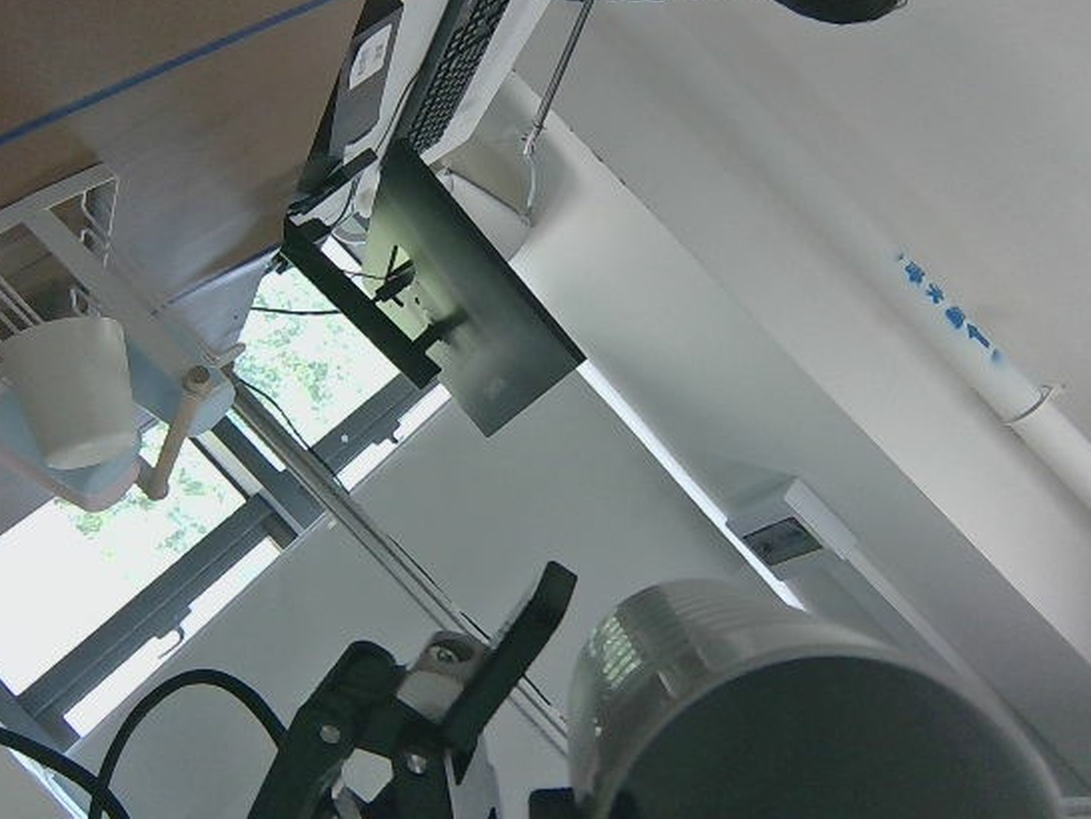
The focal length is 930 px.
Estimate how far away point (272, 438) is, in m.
1.341
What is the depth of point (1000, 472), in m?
2.425
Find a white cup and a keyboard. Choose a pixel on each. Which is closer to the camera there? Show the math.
White cup: pixel (64, 368), depth ≈ 58.5 cm
Keyboard: pixel (472, 14), depth ≈ 123.0 cm
Comparison: 58.5 < 123.0
Answer: white cup
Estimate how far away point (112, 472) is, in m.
0.671
